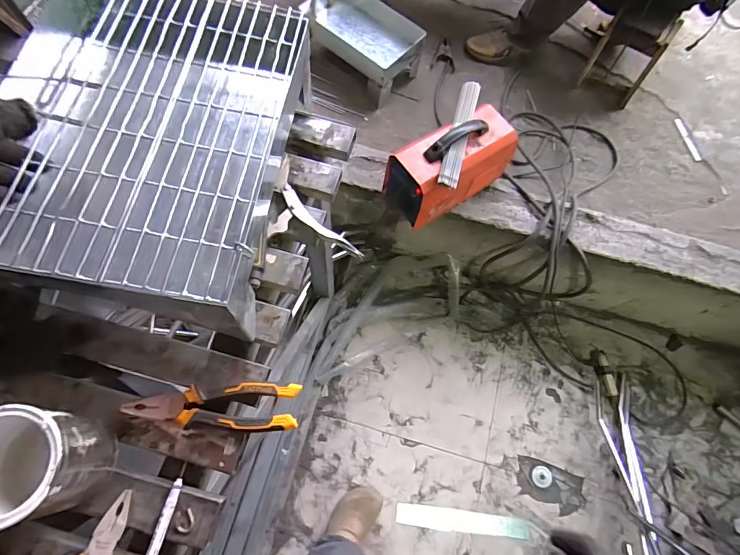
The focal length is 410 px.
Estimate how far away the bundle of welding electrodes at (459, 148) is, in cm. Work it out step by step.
Edge pixels: (472, 81), (446, 185)
True span across the line of sight ≈ 25.8 cm
Span in pixels = √((472 − 446)² + (185 − 81)²) = 107 px
Distance = focal length × true span ÷ span in pixels = 410 × 25.8 ÷ 107 = 98.9 cm
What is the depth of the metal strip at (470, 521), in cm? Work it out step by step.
Edge pixels: (395, 513), (528, 530)
True span across the line of sight ≈ 40.0 cm
Span in pixels = √((528 − 395)² + (530 − 513)²) = 134 px
Distance = focal length × true span ÷ span in pixels = 410 × 40.0 ÷ 134 = 122.4 cm
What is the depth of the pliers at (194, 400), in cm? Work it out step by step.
Edge pixels: (127, 414), (290, 414)
True span across the line of sight ≈ 18.9 cm
Span in pixels = 290 − 127 = 163 px
Distance = focal length × true span ÷ span in pixels = 410 × 18.9 ÷ 163 = 47.5 cm
